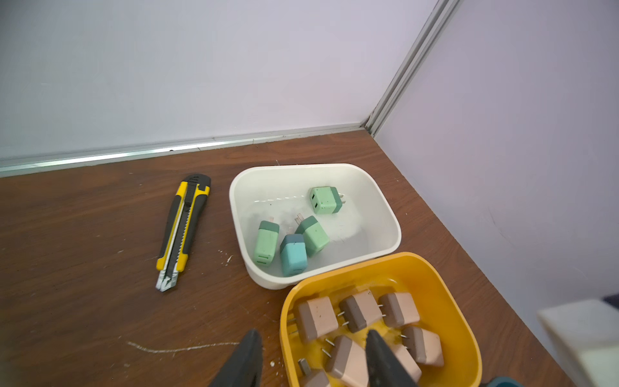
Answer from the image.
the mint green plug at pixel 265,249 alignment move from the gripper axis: Left 5.7 cm; down 7.9 cm.
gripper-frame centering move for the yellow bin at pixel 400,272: Right 14.4 cm; down 14.9 cm.
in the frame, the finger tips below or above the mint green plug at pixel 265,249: Below.
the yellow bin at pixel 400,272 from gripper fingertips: 29.2 cm.
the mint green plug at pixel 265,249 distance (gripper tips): 19.2 cm.
